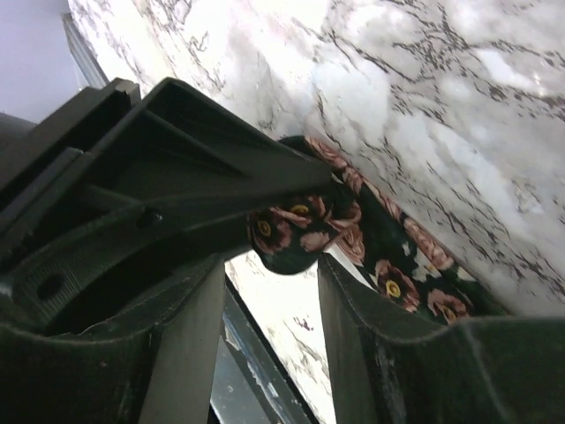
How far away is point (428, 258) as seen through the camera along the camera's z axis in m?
0.136

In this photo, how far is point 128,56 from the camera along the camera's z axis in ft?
1.219

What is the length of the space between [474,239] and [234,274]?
25.7 cm

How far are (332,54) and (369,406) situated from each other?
0.422ft

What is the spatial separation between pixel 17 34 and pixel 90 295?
659 mm

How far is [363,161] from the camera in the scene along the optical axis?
150mm

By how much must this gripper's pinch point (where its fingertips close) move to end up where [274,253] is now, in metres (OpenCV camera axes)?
(0.001, -0.002, 0.005)

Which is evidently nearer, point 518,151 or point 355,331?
point 355,331

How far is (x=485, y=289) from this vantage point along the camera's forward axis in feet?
0.407

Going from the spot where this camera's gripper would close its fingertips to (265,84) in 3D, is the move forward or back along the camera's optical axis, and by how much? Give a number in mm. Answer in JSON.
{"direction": "forward", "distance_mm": 39}

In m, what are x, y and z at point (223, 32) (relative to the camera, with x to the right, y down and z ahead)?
(-0.036, -0.107, 0.202)

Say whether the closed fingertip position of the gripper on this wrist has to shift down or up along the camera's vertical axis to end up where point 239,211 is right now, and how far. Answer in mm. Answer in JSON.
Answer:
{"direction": "up", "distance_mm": 20}

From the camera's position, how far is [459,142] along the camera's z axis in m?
0.113

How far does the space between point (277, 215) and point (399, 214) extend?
5.0 cm

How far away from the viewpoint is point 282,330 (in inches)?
11.55

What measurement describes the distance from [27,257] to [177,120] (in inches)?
3.11

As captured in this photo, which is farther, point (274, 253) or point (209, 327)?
point (274, 253)

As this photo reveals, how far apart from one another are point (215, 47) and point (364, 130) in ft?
0.414

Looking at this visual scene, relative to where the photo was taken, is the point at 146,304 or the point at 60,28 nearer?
the point at 146,304

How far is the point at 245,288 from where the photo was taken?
0.330 m

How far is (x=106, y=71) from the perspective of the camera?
0.479 m

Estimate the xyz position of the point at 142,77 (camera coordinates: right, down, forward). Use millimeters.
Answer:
(-148, -141, 357)

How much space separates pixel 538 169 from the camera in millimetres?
97

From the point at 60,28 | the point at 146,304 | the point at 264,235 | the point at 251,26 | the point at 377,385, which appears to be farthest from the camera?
the point at 60,28

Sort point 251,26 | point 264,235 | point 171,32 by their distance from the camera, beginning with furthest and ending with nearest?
point 171,32
point 251,26
point 264,235

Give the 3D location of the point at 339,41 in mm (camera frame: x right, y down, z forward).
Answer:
(22, -69, 137)

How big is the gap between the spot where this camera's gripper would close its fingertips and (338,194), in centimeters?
4.2
